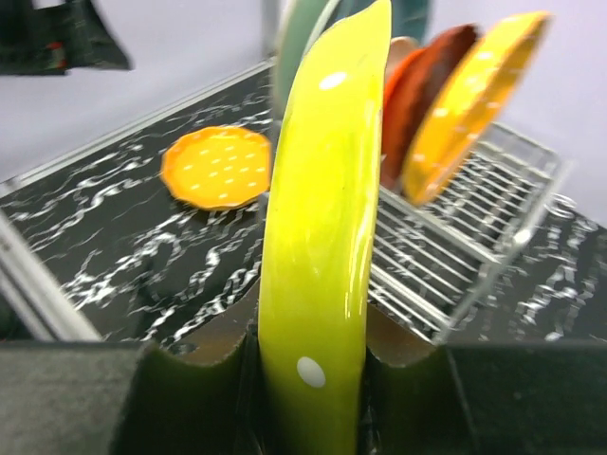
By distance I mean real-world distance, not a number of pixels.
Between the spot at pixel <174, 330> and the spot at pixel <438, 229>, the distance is 35 centimeters.
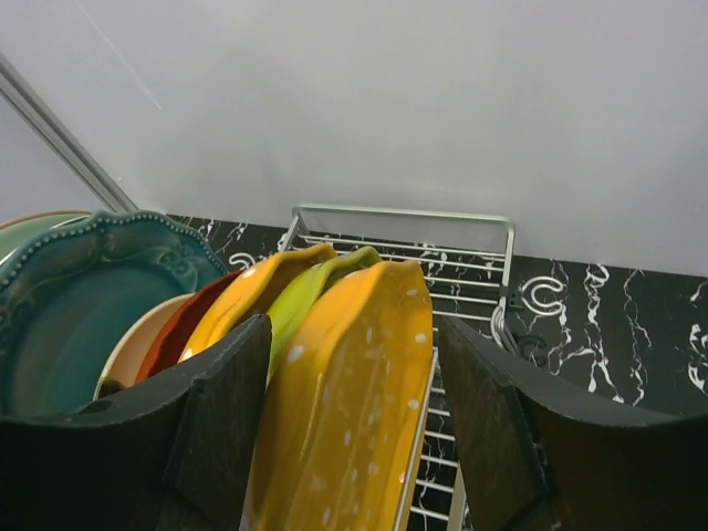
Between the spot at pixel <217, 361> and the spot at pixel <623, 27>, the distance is 39 centimeters.
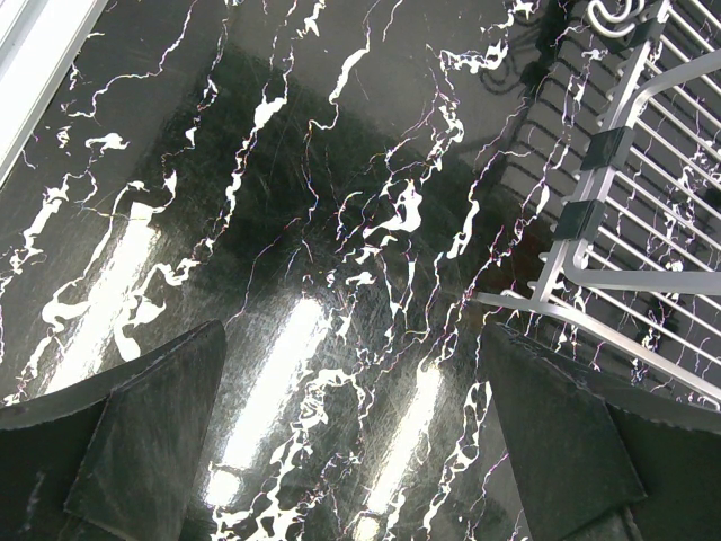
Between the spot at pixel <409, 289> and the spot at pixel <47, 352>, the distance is 25 centimeters.
